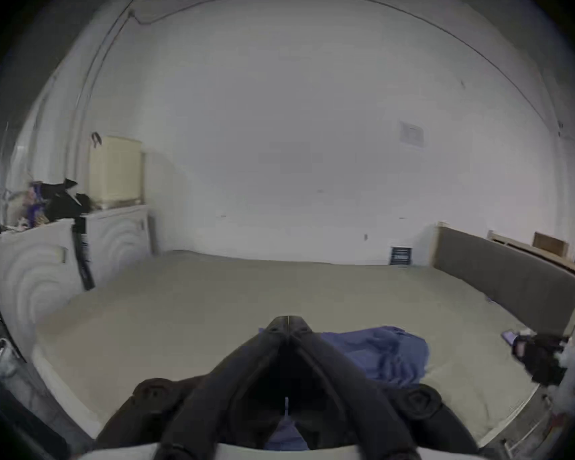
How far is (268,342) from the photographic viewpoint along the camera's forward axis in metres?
0.08

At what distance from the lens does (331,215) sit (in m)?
1.22

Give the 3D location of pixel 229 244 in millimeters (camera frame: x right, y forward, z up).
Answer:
(-408, 1288, -102)

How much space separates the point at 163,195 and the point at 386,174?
1629 mm

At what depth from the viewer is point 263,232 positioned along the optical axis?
1261 mm

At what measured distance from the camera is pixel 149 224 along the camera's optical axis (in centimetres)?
130.2

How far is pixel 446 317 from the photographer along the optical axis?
536 millimetres

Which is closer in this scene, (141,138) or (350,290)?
(350,290)

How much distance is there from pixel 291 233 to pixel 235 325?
0.78 metres

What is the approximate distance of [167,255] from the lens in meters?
1.14

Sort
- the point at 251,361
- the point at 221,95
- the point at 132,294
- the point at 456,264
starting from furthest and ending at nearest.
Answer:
1. the point at 221,95
2. the point at 456,264
3. the point at 132,294
4. the point at 251,361

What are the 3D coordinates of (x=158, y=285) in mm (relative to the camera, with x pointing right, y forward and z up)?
(-608, 735, -250)

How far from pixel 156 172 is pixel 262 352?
5.340ft

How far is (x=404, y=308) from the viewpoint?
64.4 centimetres

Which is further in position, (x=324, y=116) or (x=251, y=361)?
(x=324, y=116)

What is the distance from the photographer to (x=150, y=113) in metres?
1.14

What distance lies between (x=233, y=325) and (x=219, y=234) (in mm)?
836

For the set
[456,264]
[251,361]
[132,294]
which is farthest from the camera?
[456,264]

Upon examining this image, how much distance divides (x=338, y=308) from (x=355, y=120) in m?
1.16

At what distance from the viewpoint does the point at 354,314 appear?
0.64 m

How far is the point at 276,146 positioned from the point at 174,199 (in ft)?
2.75

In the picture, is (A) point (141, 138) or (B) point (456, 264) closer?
(B) point (456, 264)

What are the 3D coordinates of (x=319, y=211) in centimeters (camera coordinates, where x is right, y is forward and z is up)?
(20.6, 122.3, 12.4)
